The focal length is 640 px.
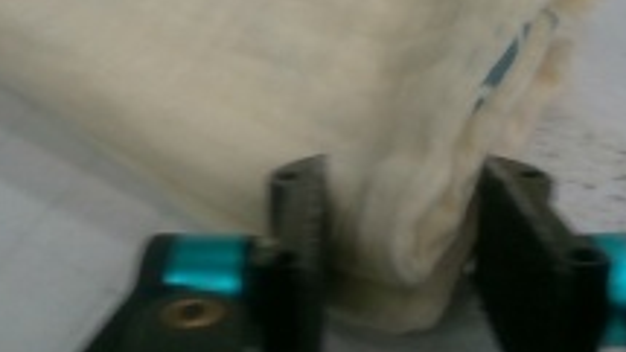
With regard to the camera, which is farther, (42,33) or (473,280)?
(42,33)

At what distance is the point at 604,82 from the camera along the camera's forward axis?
0.423 ft

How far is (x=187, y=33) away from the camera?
113 millimetres

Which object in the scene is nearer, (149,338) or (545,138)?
(149,338)

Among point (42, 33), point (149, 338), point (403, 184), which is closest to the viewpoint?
point (149, 338)

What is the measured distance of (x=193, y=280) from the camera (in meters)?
0.071

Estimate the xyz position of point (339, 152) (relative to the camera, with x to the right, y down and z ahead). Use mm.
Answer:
(4, -4, 97)

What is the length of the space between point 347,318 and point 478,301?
0.020m

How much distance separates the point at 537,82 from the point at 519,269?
0.174 ft

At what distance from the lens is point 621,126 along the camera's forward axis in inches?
4.85

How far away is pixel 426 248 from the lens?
0.088m

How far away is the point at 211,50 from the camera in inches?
4.34

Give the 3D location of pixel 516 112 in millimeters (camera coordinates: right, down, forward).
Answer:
(36, -11, 111)

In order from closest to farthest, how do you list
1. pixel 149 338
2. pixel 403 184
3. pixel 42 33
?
pixel 149 338 → pixel 403 184 → pixel 42 33

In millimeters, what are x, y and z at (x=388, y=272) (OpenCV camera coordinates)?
(11, 13, 87)

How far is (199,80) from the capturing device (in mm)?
106

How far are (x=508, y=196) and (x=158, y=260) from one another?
4.4 cm

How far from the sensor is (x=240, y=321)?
6.3cm

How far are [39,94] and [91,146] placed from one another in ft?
0.050

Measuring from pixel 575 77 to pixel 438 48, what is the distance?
0.045m

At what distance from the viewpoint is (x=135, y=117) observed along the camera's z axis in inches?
4.12

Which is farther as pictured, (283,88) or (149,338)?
(283,88)
